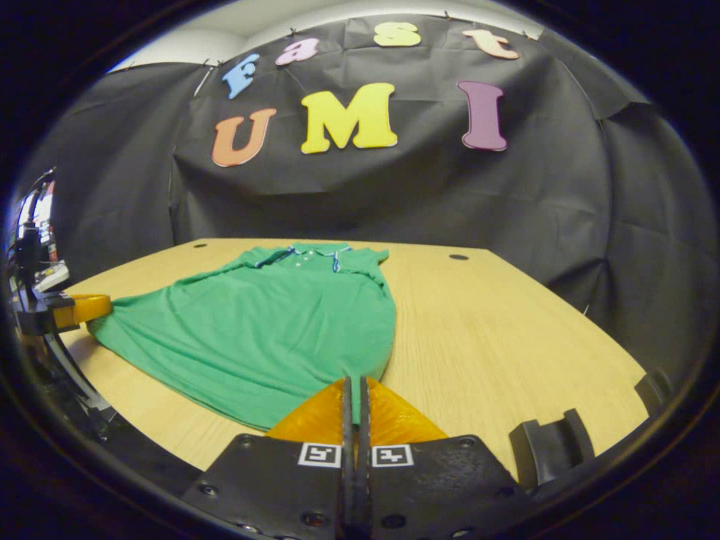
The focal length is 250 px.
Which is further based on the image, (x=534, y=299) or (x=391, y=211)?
(x=391, y=211)

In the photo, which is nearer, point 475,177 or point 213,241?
point 475,177

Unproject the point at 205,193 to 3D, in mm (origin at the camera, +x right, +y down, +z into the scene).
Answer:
(-701, -398, 870)

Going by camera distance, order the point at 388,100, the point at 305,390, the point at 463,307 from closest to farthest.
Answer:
1. the point at 305,390
2. the point at 463,307
3. the point at 388,100

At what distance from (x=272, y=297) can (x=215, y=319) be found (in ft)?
0.34

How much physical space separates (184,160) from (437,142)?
1.11m

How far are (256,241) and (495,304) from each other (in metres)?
0.74

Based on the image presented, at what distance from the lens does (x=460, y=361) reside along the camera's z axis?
0.718 feet

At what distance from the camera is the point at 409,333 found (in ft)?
0.91

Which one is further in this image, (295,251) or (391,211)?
(391,211)

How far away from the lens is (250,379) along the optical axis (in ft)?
0.60

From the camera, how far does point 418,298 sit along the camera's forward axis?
0.38 m

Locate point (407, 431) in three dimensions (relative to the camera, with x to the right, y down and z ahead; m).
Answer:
(0.020, 0.077, 0.078)

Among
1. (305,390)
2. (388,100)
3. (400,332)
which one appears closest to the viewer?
(305,390)

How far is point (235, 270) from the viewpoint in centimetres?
47.3

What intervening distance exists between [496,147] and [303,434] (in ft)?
2.74

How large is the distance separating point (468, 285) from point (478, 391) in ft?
0.95

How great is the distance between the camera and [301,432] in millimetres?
76

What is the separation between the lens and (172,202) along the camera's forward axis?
85.4cm

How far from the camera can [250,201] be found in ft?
2.77

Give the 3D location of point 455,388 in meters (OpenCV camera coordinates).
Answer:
(0.087, 0.121, 0.181)

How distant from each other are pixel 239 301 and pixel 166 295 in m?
0.16

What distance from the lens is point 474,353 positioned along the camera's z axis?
0.23 meters
